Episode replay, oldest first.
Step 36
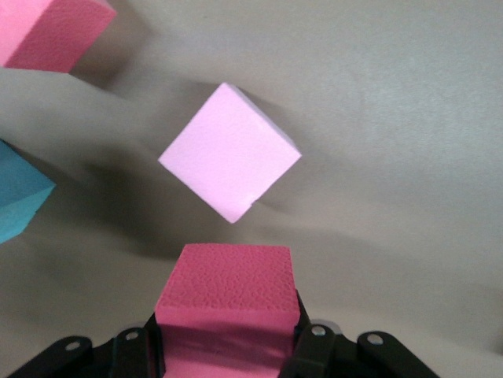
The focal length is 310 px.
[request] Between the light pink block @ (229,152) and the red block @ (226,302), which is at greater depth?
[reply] the light pink block
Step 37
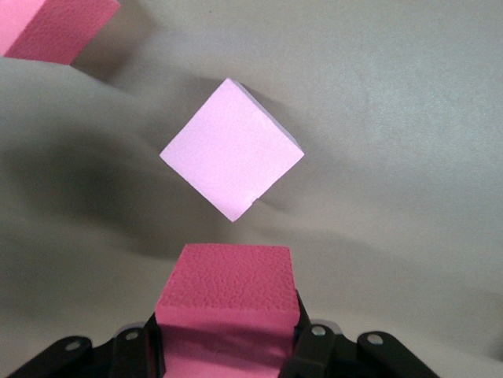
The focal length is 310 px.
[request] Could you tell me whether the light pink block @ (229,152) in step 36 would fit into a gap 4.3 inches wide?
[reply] yep
